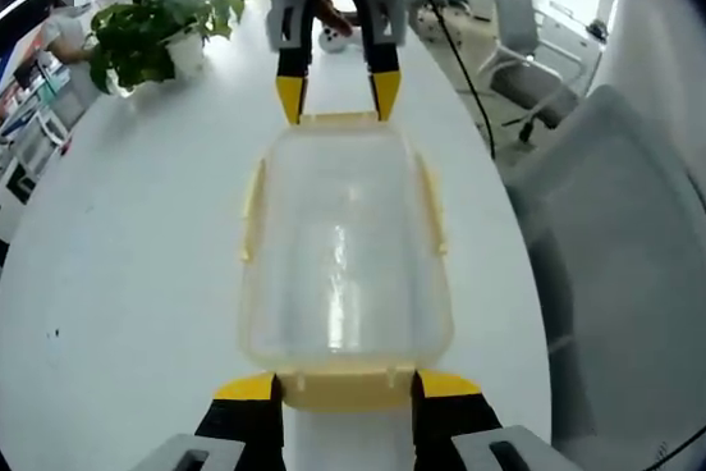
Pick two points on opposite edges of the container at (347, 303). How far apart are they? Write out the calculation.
Real span ≈ 15.7 cm
Edge pixels: (246, 261), (443, 261)
Span in the image = 443 - 246 = 197 px
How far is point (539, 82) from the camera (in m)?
0.771
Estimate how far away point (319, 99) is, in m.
0.353
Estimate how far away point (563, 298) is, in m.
0.198
